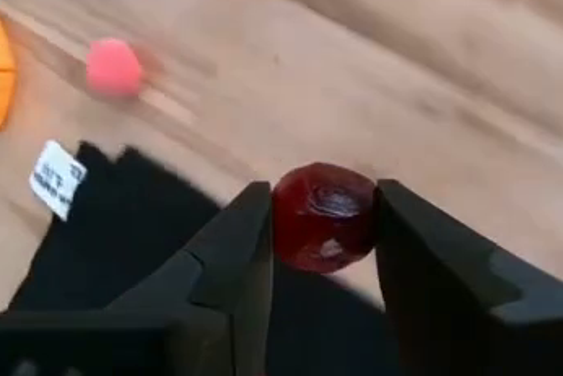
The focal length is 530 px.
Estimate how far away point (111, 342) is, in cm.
3.5
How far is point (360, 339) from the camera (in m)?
0.264
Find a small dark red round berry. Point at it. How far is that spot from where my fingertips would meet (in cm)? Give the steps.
Where the fingertips would meet: at (330, 204), depth: about 10.9 cm
Small dark red round berry: at (321, 218), depth: about 9.7 cm
Ahead = object depth - fingertip depth = 9.7 - 10.9 = -1.2 cm
Right of the fingertips: about -0.3 cm
Down from the fingertips: about 0.1 cm
Total distance = sqrt(ahead^2 + right^2 + down^2) = sqrt((-1.2)^2 + (-0.3)^2 + 0.1^2) = 1.2 cm
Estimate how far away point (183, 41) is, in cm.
29.4
